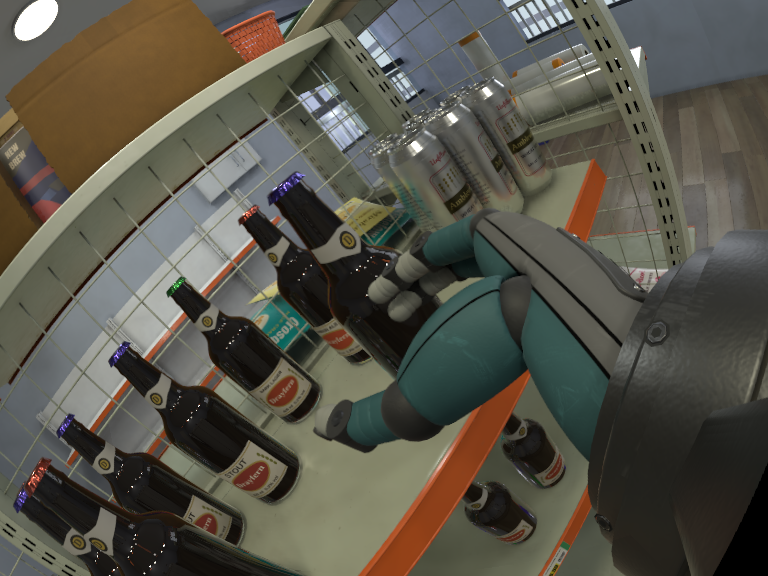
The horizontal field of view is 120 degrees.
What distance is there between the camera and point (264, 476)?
30.8cm

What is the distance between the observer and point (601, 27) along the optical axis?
1.037ft

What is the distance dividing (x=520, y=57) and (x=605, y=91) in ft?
10.921

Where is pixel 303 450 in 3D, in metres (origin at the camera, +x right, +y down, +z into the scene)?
(-0.089, 0.181, 0.372)

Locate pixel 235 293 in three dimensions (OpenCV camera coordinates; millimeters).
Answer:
(-1145, 42, 2659)

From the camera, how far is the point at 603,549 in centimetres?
65.1

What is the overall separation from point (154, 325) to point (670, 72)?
4684 mm

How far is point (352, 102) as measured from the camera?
0.589m

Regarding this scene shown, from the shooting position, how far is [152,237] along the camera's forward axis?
232.2 centimetres

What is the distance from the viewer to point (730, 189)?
122.9 centimetres

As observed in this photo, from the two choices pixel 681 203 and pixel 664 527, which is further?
pixel 681 203

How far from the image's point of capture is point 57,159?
0.294 metres

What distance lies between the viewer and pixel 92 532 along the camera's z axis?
0.129m

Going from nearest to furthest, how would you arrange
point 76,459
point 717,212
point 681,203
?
point 681,203 < point 717,212 < point 76,459

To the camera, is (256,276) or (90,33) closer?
(90,33)

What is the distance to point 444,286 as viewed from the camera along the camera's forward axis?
17.0cm

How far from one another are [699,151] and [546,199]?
2.202 meters

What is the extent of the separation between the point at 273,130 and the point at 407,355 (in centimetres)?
325.6

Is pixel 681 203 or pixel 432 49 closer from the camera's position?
pixel 681 203

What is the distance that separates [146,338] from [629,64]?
287.3cm

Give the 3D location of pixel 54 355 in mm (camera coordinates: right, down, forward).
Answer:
(-2377, 487, 1845)

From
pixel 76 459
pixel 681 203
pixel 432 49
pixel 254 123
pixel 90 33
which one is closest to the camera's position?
pixel 90 33

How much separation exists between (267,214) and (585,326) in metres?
3.036
